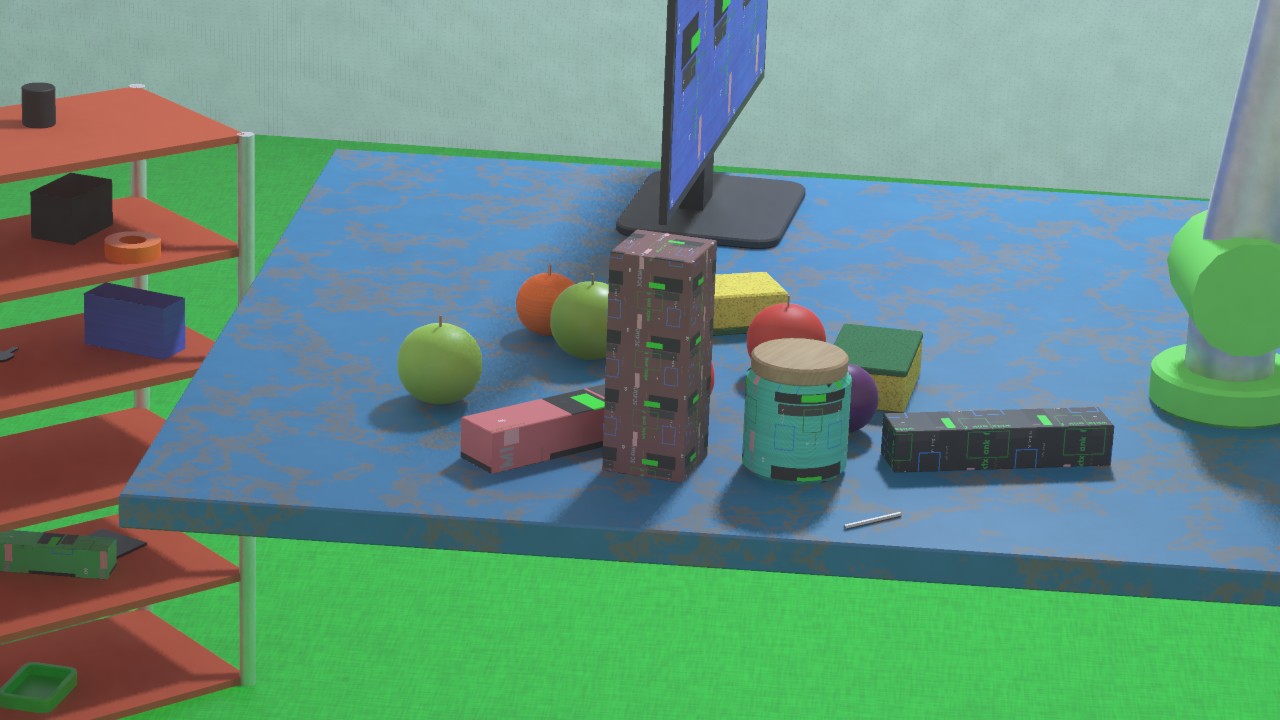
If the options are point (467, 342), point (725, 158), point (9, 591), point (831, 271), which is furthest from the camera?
point (725, 158)

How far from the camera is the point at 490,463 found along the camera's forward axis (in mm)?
2829

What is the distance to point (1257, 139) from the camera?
2940mm

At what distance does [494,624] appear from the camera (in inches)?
174.25

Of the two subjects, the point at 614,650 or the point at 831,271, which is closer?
the point at 831,271

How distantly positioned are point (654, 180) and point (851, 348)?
62.5 cm

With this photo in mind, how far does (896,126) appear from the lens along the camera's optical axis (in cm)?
638.1

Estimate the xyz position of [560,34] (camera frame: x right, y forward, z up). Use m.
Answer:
(-0.150, 6.397, 0.612)

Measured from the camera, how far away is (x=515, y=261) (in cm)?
336.9

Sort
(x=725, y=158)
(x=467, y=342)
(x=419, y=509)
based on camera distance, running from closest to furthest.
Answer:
(x=419, y=509), (x=467, y=342), (x=725, y=158)

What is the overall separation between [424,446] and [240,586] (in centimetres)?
134.8

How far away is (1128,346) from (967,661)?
48.94 inches

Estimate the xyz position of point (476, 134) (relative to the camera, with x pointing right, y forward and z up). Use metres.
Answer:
(-0.312, 6.481, 0.430)

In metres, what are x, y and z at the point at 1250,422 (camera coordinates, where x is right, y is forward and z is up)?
(0.537, 2.992, -0.055)

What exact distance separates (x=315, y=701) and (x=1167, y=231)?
1277mm

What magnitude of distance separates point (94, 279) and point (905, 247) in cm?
101.1

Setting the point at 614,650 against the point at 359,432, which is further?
the point at 614,650

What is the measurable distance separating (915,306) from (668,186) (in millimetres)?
267

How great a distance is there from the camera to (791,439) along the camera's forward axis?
281.4 cm

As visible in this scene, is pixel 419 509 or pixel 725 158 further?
pixel 725 158

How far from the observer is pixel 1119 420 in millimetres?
3006

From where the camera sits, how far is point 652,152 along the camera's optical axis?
6.453 meters

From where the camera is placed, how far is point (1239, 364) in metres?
3.003
